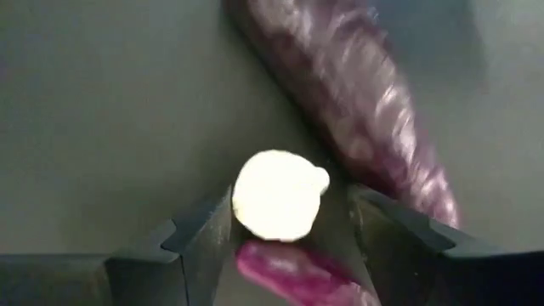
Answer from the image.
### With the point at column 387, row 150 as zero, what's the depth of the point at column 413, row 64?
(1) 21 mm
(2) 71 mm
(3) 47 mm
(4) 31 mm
(3) 47 mm

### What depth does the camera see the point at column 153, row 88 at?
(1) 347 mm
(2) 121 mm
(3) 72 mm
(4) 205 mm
(2) 121 mm

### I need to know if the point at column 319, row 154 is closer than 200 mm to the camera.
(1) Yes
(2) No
(1) Yes

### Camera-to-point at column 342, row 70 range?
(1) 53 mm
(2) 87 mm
(2) 87 mm

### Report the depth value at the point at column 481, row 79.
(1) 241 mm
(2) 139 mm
(2) 139 mm

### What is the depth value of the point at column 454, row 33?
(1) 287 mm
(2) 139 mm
(2) 139 mm

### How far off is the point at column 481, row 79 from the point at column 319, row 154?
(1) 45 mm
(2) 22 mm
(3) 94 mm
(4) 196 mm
(3) 94 mm

